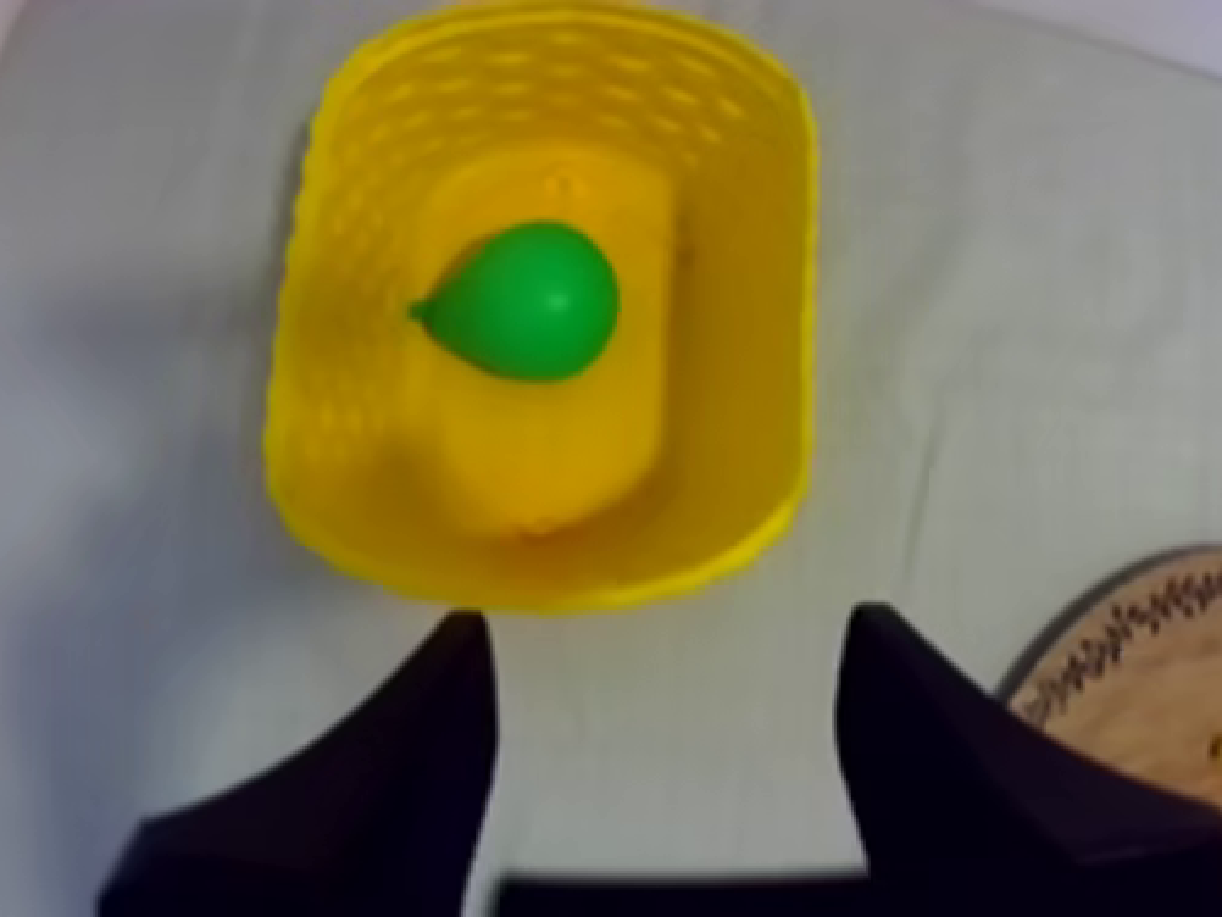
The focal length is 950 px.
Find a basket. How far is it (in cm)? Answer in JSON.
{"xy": [574, 496], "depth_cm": 42.6}
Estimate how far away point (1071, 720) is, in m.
0.43
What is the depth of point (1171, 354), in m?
0.46
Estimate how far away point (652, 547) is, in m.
0.36
